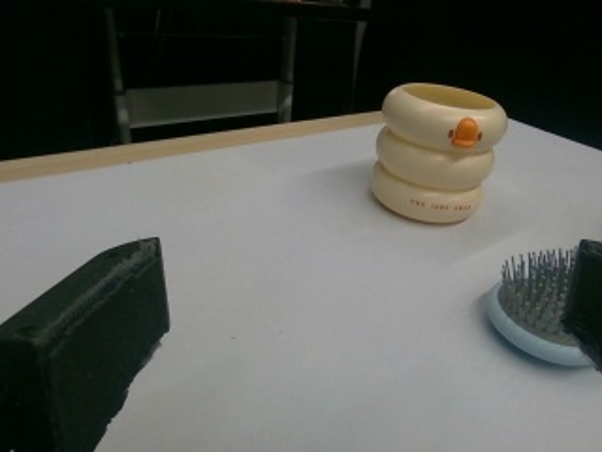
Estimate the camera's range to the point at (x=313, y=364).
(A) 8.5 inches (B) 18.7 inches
A
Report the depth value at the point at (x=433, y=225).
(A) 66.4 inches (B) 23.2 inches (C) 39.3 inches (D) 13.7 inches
D
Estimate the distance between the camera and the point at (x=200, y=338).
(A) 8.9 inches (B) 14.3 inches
A
